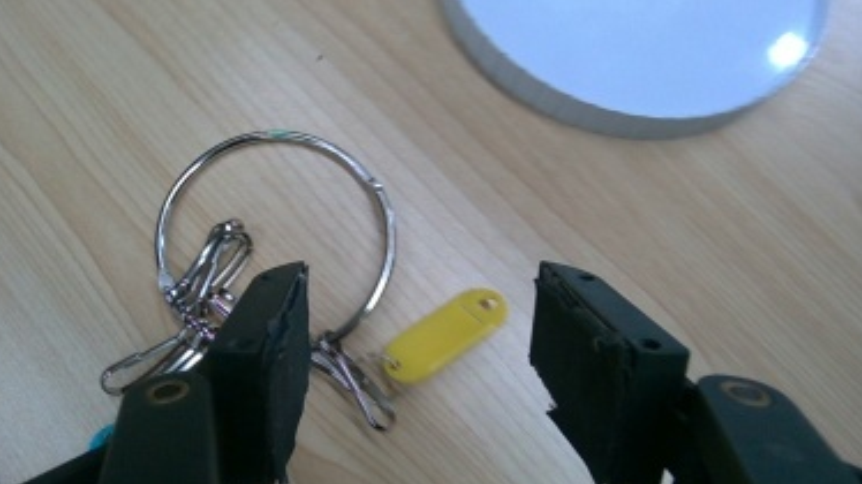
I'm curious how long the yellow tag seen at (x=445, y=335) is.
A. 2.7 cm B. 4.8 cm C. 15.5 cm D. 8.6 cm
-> B.
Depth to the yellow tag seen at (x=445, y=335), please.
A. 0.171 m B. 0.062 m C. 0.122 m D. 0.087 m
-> A.
